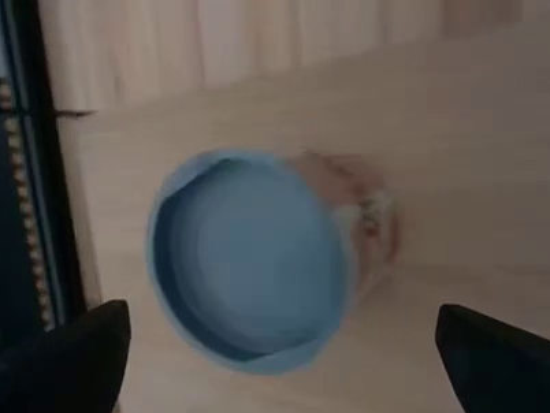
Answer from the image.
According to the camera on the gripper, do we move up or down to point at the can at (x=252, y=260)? The gripper should go up.
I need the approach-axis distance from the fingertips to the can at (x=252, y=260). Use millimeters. That'd be 15 mm.
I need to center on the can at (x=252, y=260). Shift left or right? left
